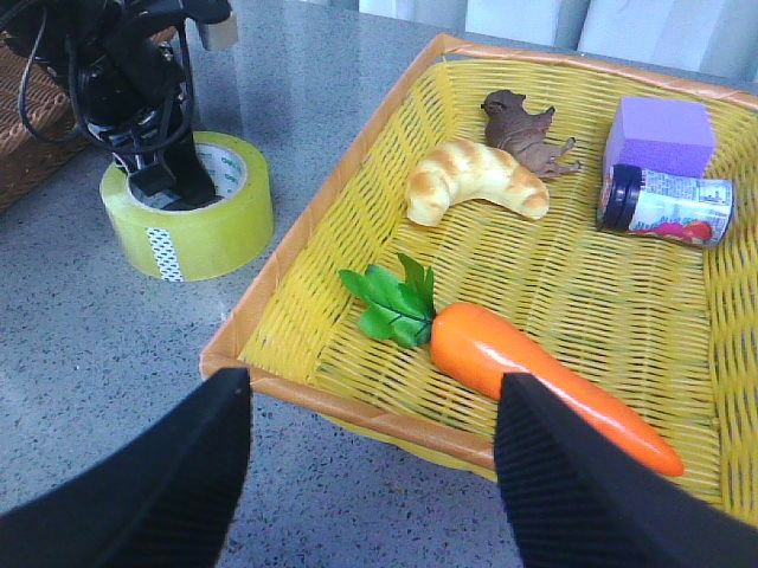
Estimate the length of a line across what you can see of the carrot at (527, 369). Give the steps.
Physical size ~ 18.8 cm
Edges: (343, 271), (668, 444)
Size in the image = sqrt((668 - 343)**2 + (444 - 271)**2) = 368 px
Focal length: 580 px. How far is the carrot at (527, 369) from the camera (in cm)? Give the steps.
Depth = focal length * physical size / size in the image = 580 * 18.8 / 368 = 29.6 cm
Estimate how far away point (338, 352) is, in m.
0.334
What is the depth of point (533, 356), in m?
0.308
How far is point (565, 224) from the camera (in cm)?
43.1
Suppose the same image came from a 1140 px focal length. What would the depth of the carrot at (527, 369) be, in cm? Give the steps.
Depth = focal length * physical size / size in the image = 1140 * 18.8 / 368 = 58.2 cm
